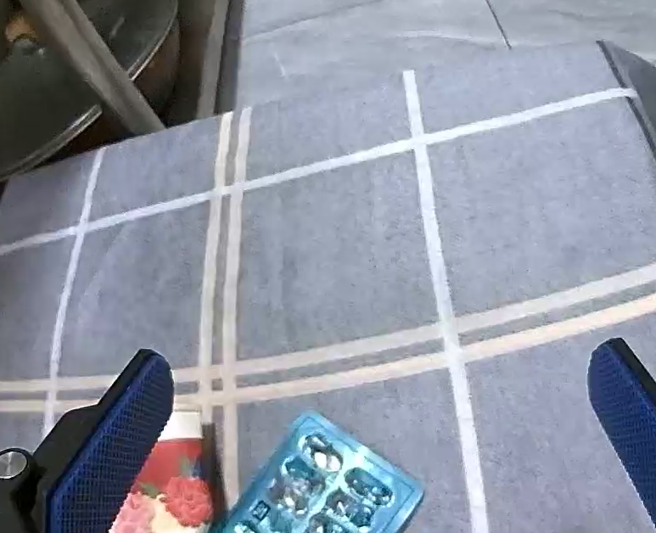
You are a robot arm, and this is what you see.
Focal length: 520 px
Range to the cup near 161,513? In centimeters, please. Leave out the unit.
21.6
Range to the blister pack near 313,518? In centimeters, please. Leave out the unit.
21.6
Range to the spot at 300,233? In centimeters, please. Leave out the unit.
29.9
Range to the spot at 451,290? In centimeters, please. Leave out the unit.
25.6
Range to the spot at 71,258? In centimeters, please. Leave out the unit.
34.7
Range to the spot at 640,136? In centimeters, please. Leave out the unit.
25.4
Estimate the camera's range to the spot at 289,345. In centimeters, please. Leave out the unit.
27.0
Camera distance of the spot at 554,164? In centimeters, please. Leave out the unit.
26.7
